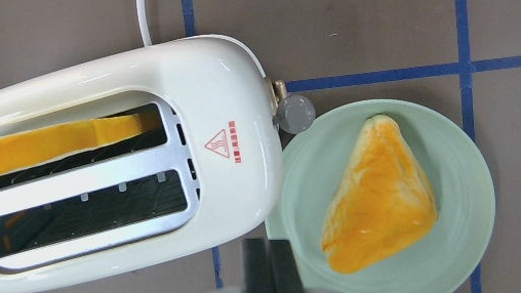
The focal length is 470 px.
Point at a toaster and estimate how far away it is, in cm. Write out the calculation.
Position in the image: (164, 194)
Opposite edges: (77, 66), (132, 269)
Apparent size = sqrt((132 - 77)^2 + (269 - 66)^2) = 210 px
Actual size ≈ 12.9 cm
Depth = focal length * actual size / apparent size = 470 * 12.9 / 210 = 28.9 cm
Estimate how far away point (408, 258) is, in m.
0.438
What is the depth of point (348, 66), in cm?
42.6
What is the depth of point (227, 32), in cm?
42.7
